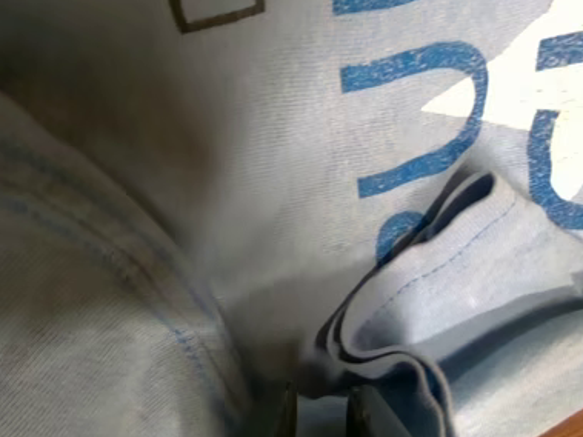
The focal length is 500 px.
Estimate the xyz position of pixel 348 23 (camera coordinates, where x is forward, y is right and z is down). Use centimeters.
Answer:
(8.4, 1.0, -3.3)

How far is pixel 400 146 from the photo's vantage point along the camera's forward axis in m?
0.104

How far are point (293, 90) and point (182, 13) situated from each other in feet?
0.074

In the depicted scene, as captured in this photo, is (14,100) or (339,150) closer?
(14,100)

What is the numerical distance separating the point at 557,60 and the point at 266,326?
0.086 meters

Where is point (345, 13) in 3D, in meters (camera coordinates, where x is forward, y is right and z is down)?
(0.083, 0.009, -0.034)

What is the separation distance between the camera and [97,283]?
9.7cm

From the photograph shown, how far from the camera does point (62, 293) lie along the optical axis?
3.77 inches

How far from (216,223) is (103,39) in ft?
0.126

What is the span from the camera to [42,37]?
0.074m

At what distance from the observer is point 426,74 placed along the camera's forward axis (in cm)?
9.6

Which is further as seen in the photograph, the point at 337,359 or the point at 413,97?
the point at 337,359

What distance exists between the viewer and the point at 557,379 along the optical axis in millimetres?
135

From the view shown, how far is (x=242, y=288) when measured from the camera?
4.31 inches

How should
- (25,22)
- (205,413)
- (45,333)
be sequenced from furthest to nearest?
(205,413), (45,333), (25,22)

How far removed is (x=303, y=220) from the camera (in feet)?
0.343

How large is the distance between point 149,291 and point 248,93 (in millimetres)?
44

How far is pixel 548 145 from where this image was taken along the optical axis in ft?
0.374

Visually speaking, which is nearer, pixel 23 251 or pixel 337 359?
pixel 23 251

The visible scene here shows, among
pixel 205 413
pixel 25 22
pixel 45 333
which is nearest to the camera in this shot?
pixel 25 22

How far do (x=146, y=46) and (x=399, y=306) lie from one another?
0.258 feet

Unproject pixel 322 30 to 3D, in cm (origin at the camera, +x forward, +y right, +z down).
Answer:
(8.4, 0.5, -3.1)

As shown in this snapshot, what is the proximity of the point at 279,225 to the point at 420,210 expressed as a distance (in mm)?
33
